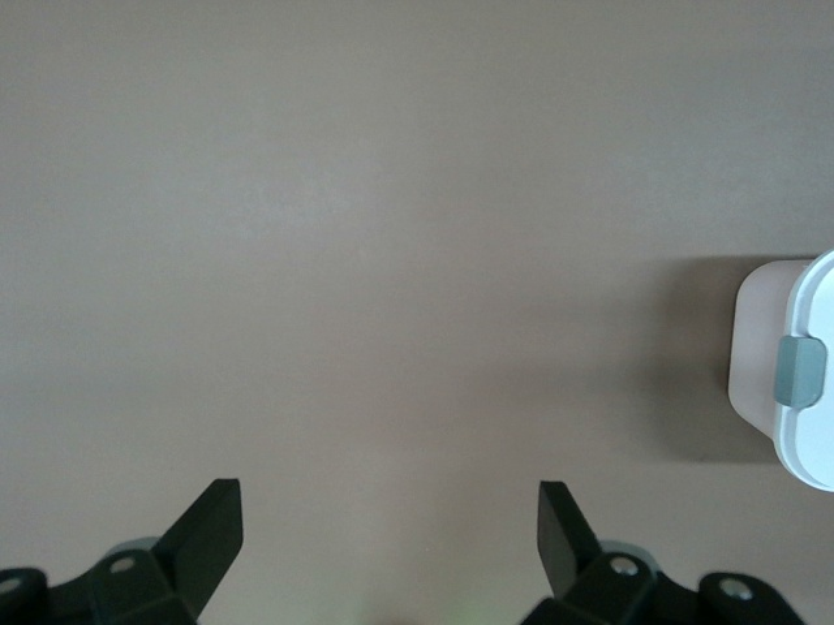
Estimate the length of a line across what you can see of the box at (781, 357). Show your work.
True size ≈ 20.7 cm
Endpoints: (781, 261), (781, 462)
Size in the image = 462 - 261 = 201 px
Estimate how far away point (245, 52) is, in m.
0.582
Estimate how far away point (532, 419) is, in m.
0.630
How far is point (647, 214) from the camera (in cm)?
59.0
